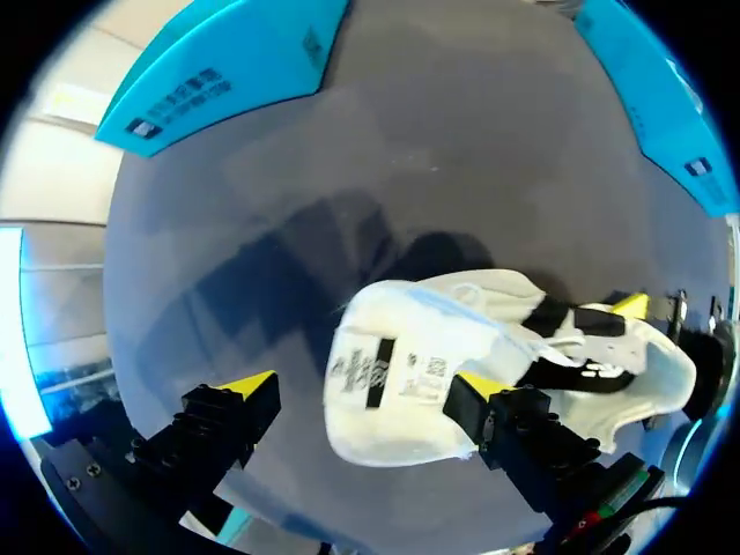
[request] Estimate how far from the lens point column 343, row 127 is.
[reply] About 19.2 centimetres.
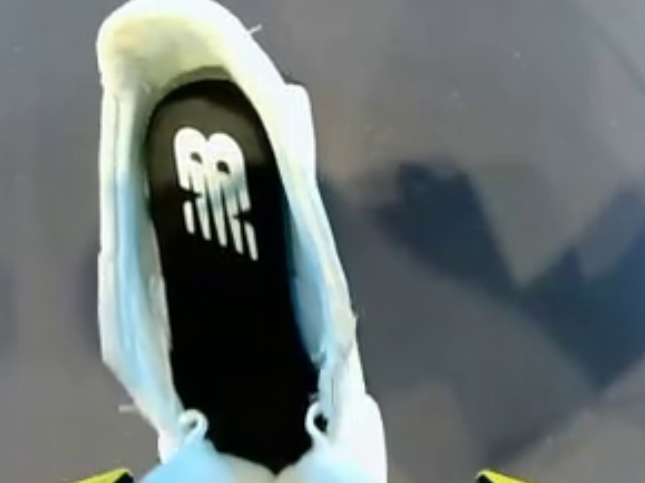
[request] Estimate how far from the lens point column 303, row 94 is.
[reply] About 23.8 centimetres.
